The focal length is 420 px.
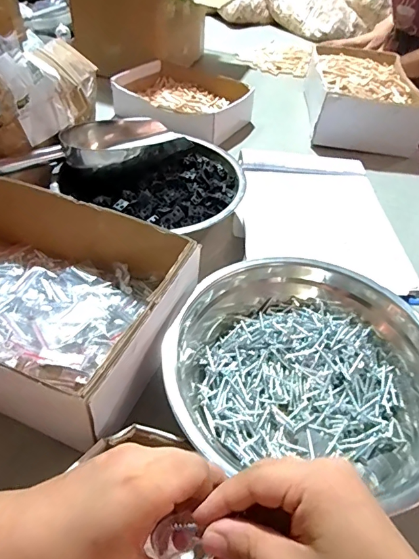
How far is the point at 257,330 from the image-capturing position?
0.442 metres

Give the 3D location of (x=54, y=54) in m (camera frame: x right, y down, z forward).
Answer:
(-0.212, -0.308, 0.566)

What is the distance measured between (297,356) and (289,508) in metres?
0.219

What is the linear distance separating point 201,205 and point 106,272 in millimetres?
140

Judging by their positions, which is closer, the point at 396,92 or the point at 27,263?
the point at 27,263

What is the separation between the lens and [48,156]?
0.520 metres

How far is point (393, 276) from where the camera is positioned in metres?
0.537

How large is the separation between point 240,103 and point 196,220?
37.0 centimetres

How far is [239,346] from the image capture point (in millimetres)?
432

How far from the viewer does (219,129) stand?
2.477 feet

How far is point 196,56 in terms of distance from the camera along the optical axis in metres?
1.029

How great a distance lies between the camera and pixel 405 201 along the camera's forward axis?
2.160 ft

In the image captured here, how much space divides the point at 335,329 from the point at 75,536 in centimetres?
30.2

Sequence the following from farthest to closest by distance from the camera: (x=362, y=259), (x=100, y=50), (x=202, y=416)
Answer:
(x=100, y=50), (x=362, y=259), (x=202, y=416)

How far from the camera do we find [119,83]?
0.799 meters

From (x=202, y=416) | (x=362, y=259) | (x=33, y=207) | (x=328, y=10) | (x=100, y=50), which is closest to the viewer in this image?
(x=202, y=416)

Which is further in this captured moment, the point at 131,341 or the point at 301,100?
the point at 301,100

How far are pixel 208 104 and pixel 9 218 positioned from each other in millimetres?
483

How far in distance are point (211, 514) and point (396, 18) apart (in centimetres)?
112.2

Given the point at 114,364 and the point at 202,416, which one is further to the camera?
the point at 202,416

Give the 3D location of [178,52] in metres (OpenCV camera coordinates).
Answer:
(-0.071, -0.513, 0.935)

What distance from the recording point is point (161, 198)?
0.513 metres

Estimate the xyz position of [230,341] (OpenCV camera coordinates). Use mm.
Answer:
(21, 63, 436)
